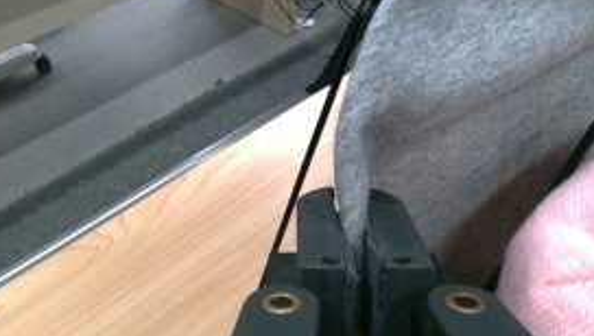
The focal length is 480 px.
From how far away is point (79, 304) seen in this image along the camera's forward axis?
30.2cm

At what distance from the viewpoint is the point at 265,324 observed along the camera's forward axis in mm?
65

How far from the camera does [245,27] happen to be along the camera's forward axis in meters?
1.72

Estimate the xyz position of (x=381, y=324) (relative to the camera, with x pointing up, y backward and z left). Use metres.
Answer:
(-0.027, -0.079, -0.014)

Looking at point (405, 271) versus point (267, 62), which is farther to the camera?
point (267, 62)

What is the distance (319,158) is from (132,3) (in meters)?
1.80

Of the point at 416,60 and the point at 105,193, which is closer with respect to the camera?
the point at 416,60

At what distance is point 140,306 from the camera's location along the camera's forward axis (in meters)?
0.30

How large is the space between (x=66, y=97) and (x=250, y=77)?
0.58 m

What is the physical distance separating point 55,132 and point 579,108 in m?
1.47

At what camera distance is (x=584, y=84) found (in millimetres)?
161

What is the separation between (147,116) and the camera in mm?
1401

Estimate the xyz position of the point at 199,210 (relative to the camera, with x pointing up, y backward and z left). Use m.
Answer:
(-0.032, -0.352, 0.072)

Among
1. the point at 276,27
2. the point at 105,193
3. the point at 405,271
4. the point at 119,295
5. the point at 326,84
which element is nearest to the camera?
the point at 405,271

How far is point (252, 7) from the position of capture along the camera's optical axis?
174.5 centimetres

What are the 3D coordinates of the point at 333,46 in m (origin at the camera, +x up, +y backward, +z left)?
(0.394, -1.582, -0.118)

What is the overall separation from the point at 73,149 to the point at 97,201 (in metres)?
0.24

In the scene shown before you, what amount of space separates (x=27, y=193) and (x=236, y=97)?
0.62 meters

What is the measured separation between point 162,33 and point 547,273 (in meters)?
1.79

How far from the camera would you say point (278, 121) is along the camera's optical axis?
418 mm

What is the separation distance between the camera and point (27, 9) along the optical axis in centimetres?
110.2

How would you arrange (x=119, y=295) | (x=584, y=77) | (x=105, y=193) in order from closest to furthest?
(x=584, y=77), (x=119, y=295), (x=105, y=193)
